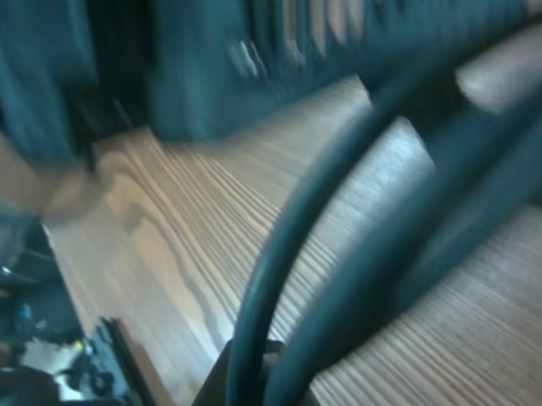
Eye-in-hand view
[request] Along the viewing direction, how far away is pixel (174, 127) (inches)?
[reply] Maybe 3.7 inches.
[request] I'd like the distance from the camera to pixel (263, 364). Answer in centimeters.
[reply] I'd say 7.7 centimeters.
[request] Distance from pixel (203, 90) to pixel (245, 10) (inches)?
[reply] About 0.7 inches, straight-line.
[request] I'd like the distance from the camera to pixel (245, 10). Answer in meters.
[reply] Somewhere near 0.087 meters.
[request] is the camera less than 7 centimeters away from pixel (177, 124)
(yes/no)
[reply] no
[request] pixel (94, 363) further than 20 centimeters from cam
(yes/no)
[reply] yes
